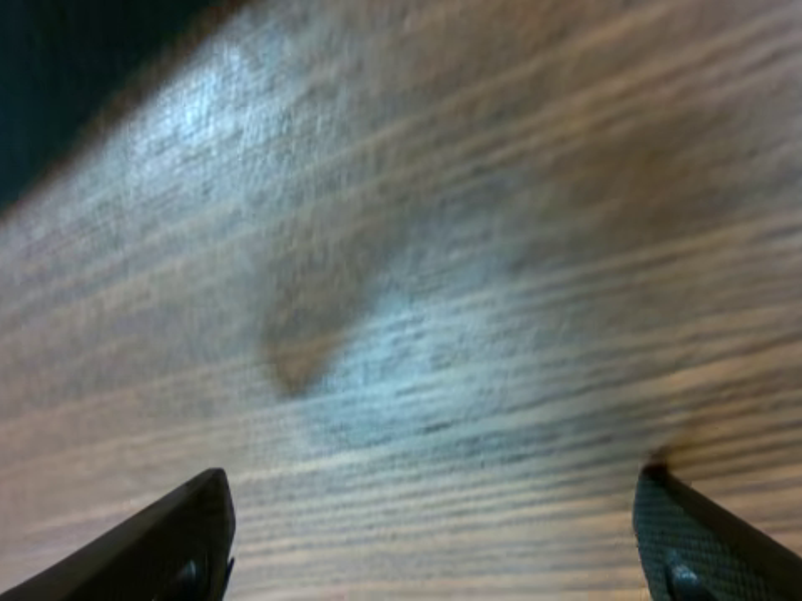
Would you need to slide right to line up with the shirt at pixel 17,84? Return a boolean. false
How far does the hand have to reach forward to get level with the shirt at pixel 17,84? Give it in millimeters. Looks like 6 mm.
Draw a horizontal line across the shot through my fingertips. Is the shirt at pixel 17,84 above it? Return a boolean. True.
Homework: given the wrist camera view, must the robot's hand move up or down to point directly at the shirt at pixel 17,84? Up from the camera's view.
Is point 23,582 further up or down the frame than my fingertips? Point 23,582 is further down in the frame.
